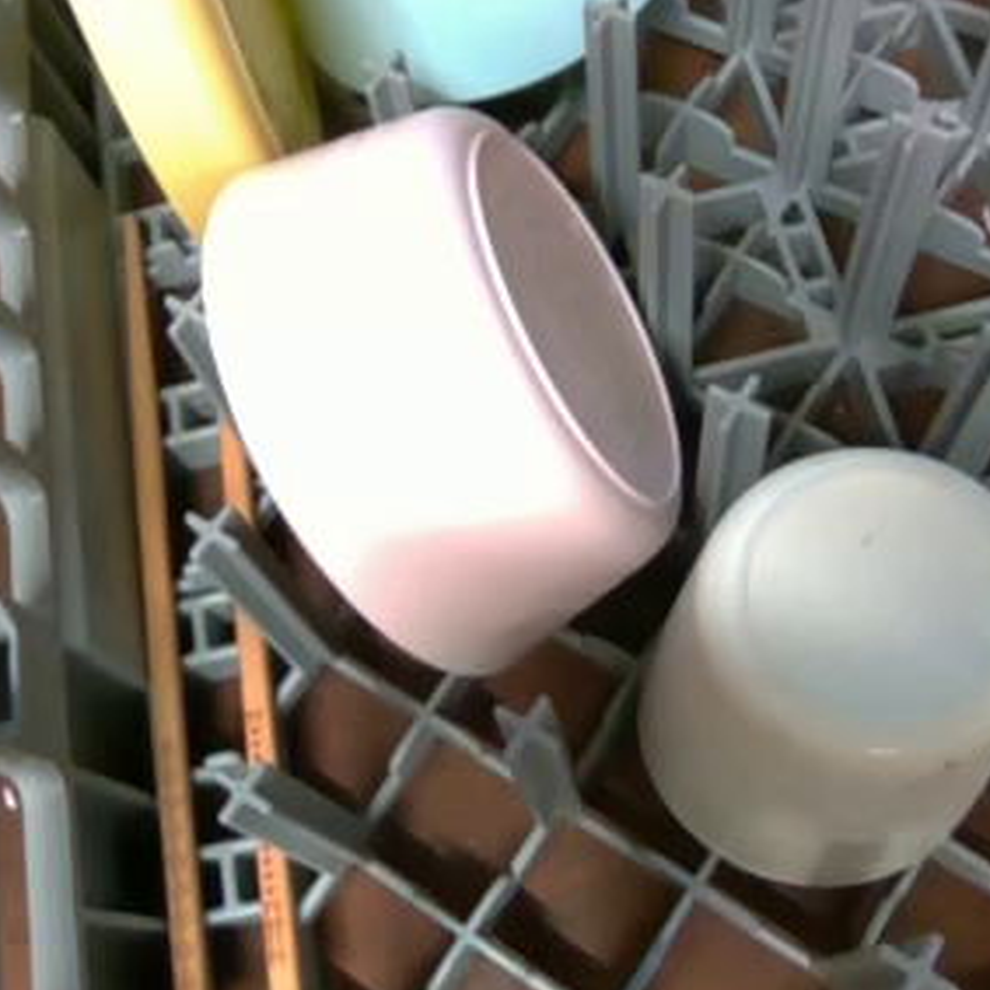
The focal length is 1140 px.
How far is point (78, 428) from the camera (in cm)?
29.6
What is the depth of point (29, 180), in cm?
30.3
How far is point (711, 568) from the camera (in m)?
0.191
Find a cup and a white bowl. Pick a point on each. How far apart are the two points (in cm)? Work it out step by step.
Cup: at (855, 652), depth: about 18.1 cm
White bowl: at (435, 358), depth: about 19.0 cm
Difference in the image plane: about 8.3 cm
Depth difference = 19.0 - 18.1 = 0.9 cm
Distance = sqrt(difference in the image plane^2 + depth difference^2) = sqrt(8.3^2 + 0.9^2) = 8.3 cm
